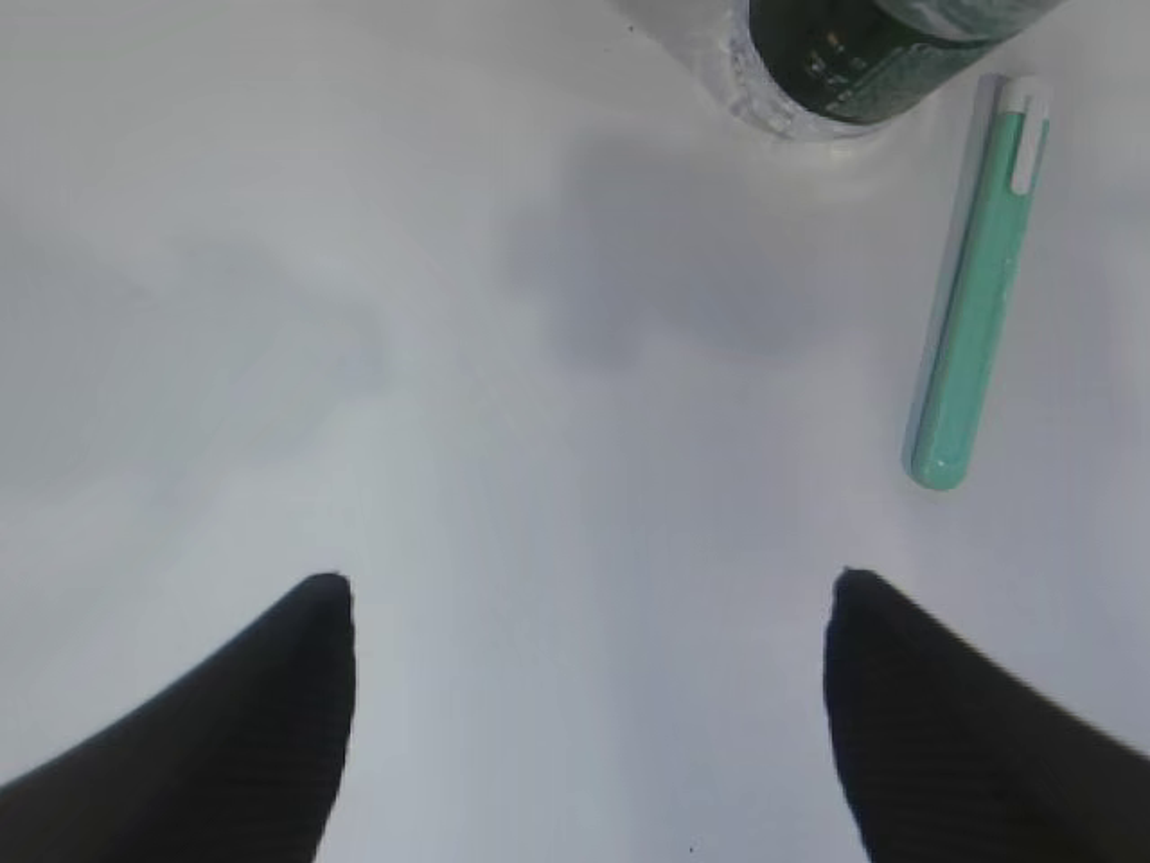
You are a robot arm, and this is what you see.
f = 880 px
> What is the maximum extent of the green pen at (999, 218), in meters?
~0.128 meters
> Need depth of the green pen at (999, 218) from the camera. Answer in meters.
~0.268 meters
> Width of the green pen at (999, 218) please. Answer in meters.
~0.016 meters
